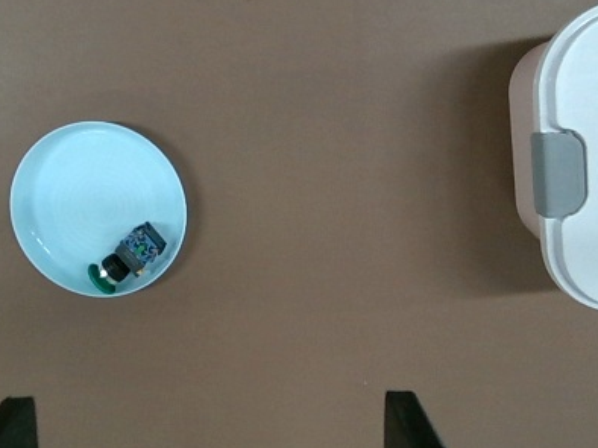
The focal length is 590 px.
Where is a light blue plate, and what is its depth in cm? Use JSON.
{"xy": [93, 179], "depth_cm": 61.1}
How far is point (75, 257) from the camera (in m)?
0.627
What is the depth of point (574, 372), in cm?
61.8
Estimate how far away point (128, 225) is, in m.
0.617
